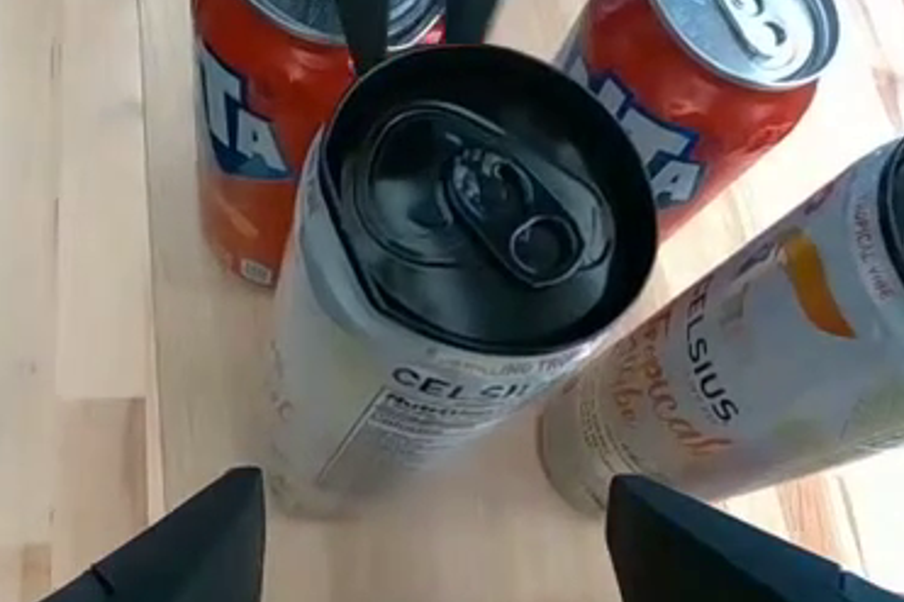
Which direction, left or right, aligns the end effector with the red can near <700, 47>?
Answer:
Hmm, right.
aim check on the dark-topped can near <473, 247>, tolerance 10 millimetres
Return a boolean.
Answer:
false
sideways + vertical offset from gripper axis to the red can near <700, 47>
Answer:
The alignment correction needed for the red can near <700, 47> in the end effector's frame is 66 millimetres right and 61 millimetres up.
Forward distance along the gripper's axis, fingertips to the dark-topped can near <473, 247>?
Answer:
Close to 18 millimetres.
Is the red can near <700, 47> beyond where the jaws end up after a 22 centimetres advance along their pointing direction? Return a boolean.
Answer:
false
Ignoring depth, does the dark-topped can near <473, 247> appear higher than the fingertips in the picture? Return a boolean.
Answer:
True.
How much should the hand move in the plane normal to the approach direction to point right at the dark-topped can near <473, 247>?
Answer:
It's 3 millimetres right and 31 millimetres up in the gripper's frame.
